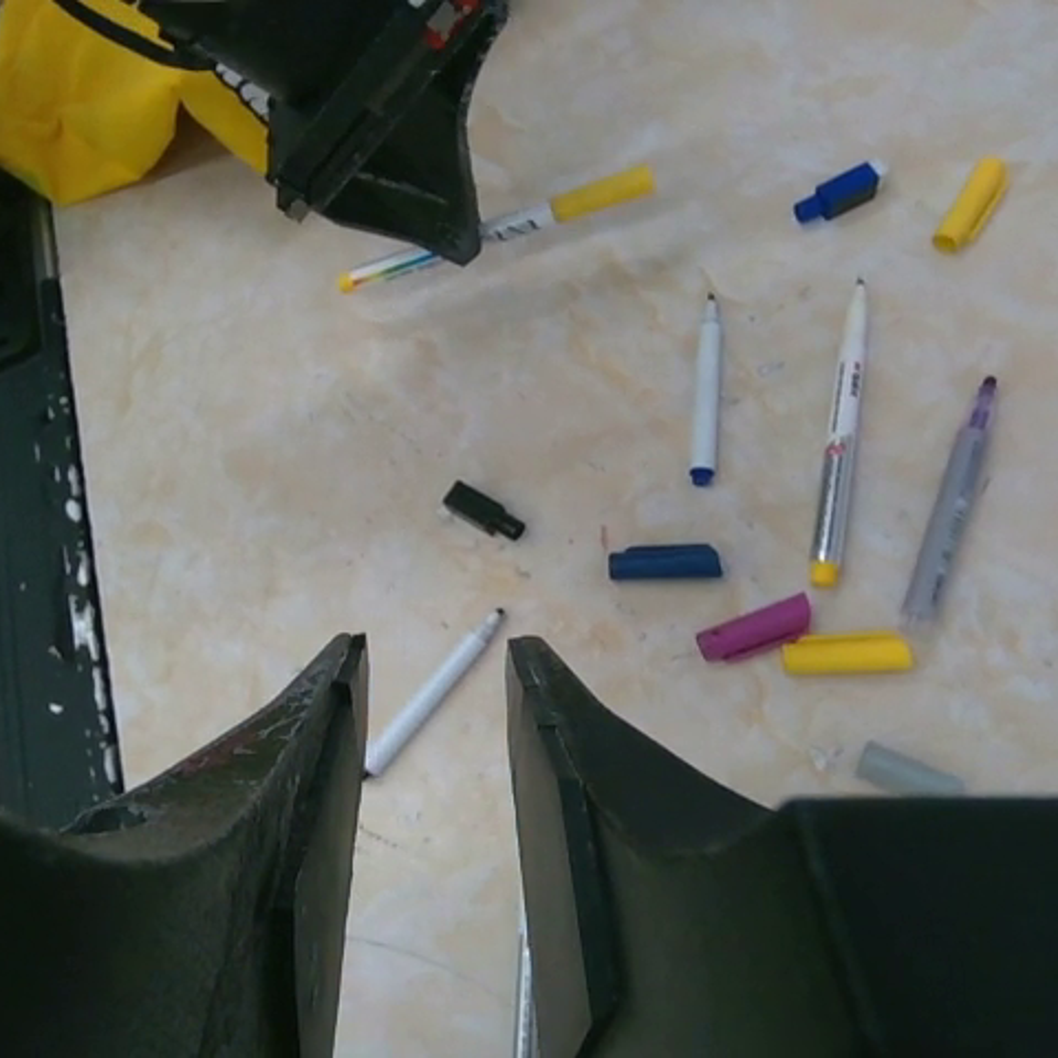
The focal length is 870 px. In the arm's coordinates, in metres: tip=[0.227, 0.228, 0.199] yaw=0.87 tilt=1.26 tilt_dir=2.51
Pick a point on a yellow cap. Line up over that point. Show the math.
Yellow cap: at (984, 188)
Going straight down, the gripper lands at: (556, 773)
Offset right in the picture ≈ 0.186 m
Offset up in the picture ≈ 0.223 m
Picture right, in the arm's axes = (cos(yaw), sin(yaw)) = (cos(0.87), sin(0.87)) = (0.645, 0.764)
Picture up, in the arm's axes = (-sin(yaw), cos(yaw)) = (-0.764, 0.645)
Move = offset right × picture right + offset up × picture up = 0.186 × (0.645, 0.764) + 0.223 × (-0.764, 0.645) = (-0.050, 0.286) m
New position = tip + move = (0.227, 0.228) + (-0.050, 0.286) = (0.177, 0.514) m
Length of the move = √((-0.050)² + 0.286²) = 0.290 m
Lined up already (within 0.02 m)? 0.290 ≥ 0.02, so no
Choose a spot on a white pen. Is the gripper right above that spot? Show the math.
White pen: at (710, 340)
Going straight down, the gripper lands at: (556, 773)
Offset right in the picture ≈ 0.072 m
Offset up in the picture ≈ 0.171 m
Picture right, in the arm's axes = (cos(yaw), sin(yaw)) = (cos(0.87), sin(0.87)) = (0.645, 0.764)
Picture up, in the arm's axes = (-sin(yaw), cos(yaw)) = (-0.764, 0.645)
Move = offset right × picture right + offset up × picture up = 0.072 × (0.645, 0.764) + 0.171 × (-0.764, 0.645) = (-0.084, 0.165) m
New position = tip + move = (0.227, 0.228) + (-0.084, 0.165) = (0.143, 0.393) m
Length of the move = √((-0.084)² + 0.165²) = 0.185 m
Lined up (within 0.02 m)? 0.185 ≥ 0.02, so no
